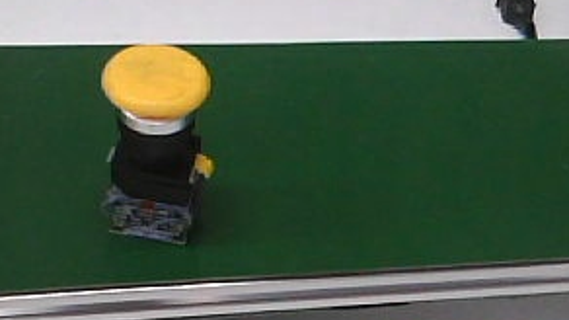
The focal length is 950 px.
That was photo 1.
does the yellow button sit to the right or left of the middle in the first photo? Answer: Left.
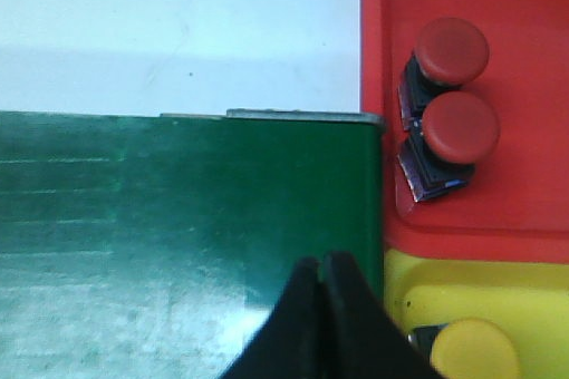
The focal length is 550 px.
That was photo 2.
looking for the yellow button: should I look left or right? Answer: Right.
